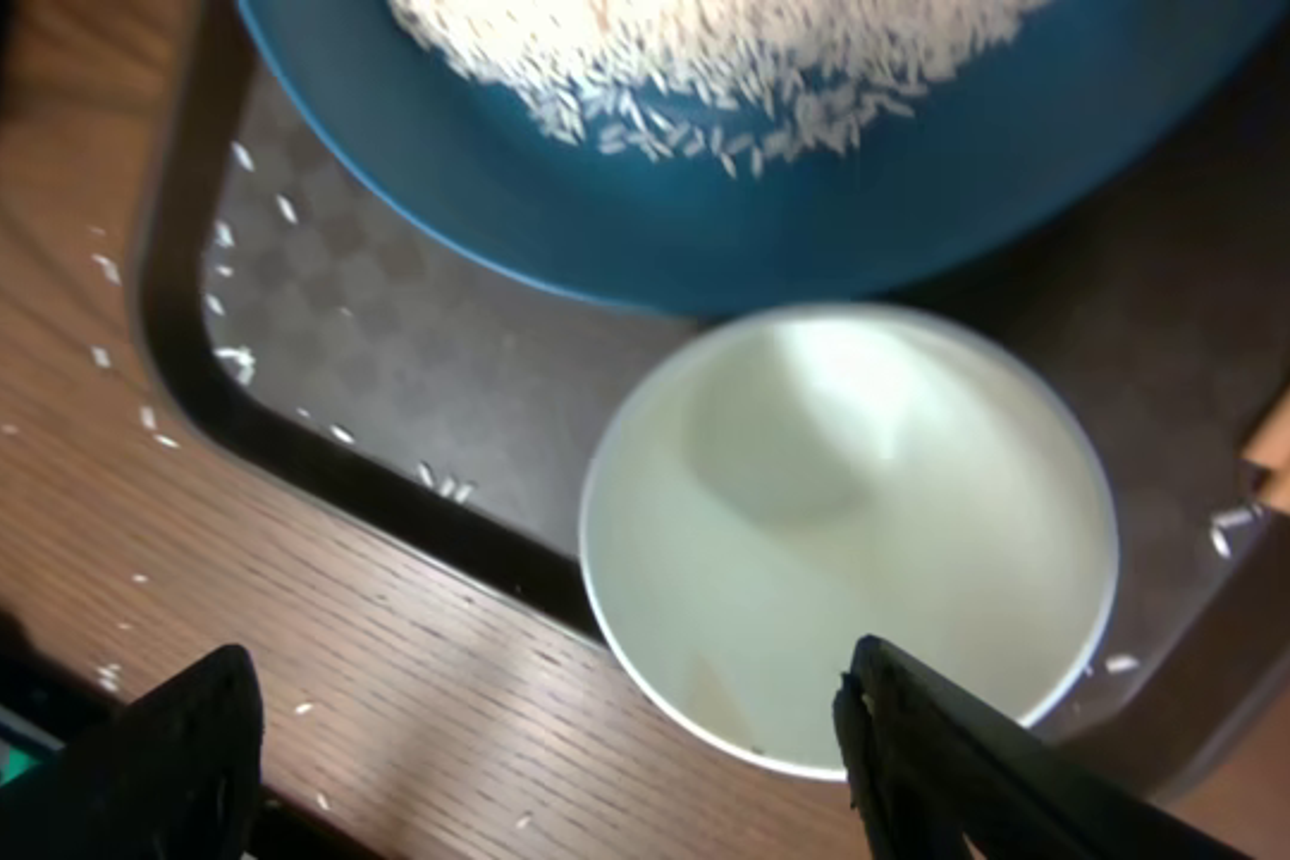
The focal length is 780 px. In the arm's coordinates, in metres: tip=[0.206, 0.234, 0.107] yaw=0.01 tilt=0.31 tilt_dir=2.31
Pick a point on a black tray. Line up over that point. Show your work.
Black tray: pixel (440, 373)
Spot straight below the gripper: (633, 472)
Gap right in the picture ≈ -0.054 m
Gap up in the picture ≈ 0.026 m
Picture right, in the arm's axes = (cos(yaw), sin(yaw)) = (cos(0.01), sin(0.01)) = (1.000, 0.010)
Picture up, in the arm's axes = (-sin(yaw), cos(yaw)) = (-0.010, 1.000)
Move = gap right × picture right + gap up × picture up = -0.054 × (1.000, 0.010) + 0.026 × (-0.010, 1.000) = (-0.054, 0.025) m
Goal = tip + move = (0.206, 0.234) + (-0.054, 0.025) = (0.152, 0.259) m
Distance to move = √((-0.054)² + 0.025²) = 0.060 m
Lined up to begin with (within 0.02 m)? 0.060 ≥ 0.02, so no
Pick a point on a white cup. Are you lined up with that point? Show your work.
White cup: pixel (844, 490)
Spot straight below the gripper: (633, 472)
Gap right in the picture ≈ 0.052 m
Gap up in the picture ≈ 0.002 m
Picture right, in the arm's axes = (cos(yaw), sin(yaw)) = (cos(0.01), sin(0.01)) = (1.000, 0.010)
Picture up, in the arm's axes = (-sin(yaw), cos(yaw)) = (-0.010, 1.000)
Move = gap right × picture right + gap up × picture up = 0.052 × (1.000, 0.010) + 0.002 × (-0.010, 1.000) = (0.052, 0.003) m
Goal = tip + move = (0.206, 0.234) + (0.052, 0.003) = (0.258, 0.237) m
Distance to move = √(0.052² + 0.003²) = 0.052 m
Lined up (within 0.02 m)? 0.052 ≥ 0.02, so no
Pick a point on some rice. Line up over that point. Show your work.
Rice: pixel (791, 70)
Spot straight below the gripper: (633, 472)
Gap right in the picture ≈ 0.034 m
Gap up in the picture ≈ 0.099 m
Picture right, in the arm's axes = (cos(yaw), sin(yaw)) = (cos(0.01), sin(0.01)) = (1.000, 0.010)
Picture up, in the arm's axes = (-sin(yaw), cos(yaw)) = (-0.010, 1.000)
Move = gap right × picture right + gap up × picture up = 0.034 × (1.000, 0.010) + 0.099 × (-0.010, 1.000) = (0.033, 0.099) m
Goal = tip + move = (0.206, 0.234) + (0.033, 0.099) = (0.239, 0.333) m
Distance to move = √(0.033² + 0.099²) = 0.104 m
Lined up to begin with (within 0.02 m)? 0.104 ≥ 0.02, so no
